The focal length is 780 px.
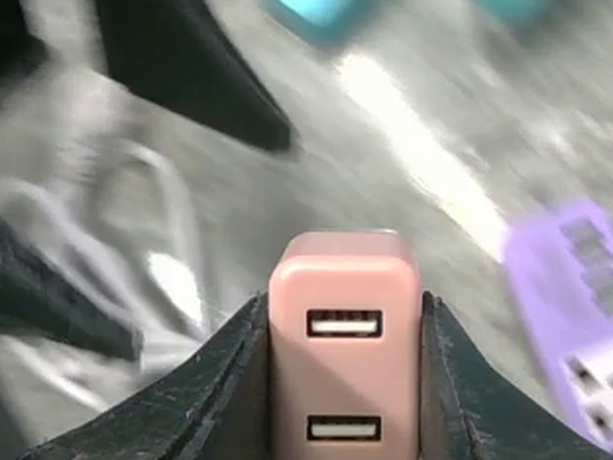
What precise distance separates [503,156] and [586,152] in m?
0.039

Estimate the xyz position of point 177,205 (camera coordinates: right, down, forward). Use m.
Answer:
(-0.063, -0.012, 0.391)

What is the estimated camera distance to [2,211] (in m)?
0.418

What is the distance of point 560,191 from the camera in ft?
1.160

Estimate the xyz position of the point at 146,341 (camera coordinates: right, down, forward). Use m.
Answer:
(-0.073, 0.051, 0.365)

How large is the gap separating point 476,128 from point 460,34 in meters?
0.051

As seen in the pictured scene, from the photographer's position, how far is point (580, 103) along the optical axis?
0.361m

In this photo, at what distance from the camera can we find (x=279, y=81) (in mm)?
402

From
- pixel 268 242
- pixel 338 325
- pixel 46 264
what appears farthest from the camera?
pixel 268 242

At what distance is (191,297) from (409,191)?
116 mm

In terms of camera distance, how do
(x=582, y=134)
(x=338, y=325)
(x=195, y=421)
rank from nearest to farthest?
(x=195, y=421) < (x=338, y=325) < (x=582, y=134)

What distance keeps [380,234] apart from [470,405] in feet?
0.211

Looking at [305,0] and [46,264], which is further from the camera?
[305,0]

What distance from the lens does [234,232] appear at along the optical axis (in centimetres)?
38.9

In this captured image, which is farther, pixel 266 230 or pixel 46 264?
pixel 266 230

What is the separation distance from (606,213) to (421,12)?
138 millimetres

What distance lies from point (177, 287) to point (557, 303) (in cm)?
18.3

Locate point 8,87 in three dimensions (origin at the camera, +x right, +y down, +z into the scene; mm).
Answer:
(-94, -45, 252)

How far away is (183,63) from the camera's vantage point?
249 millimetres

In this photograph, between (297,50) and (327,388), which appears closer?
(327,388)

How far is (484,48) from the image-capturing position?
14.90 inches

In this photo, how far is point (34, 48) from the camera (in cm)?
25.9

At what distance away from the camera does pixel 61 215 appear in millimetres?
389
